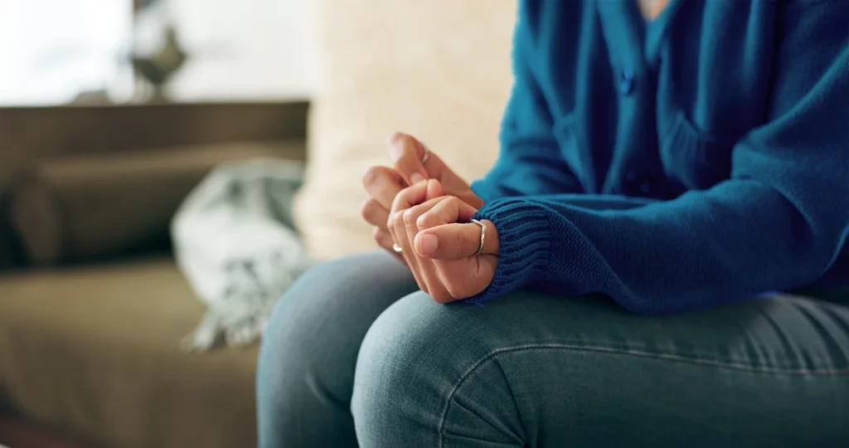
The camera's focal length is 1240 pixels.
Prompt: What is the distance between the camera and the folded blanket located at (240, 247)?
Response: ~249.7 centimeters

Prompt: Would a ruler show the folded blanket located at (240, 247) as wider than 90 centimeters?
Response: no

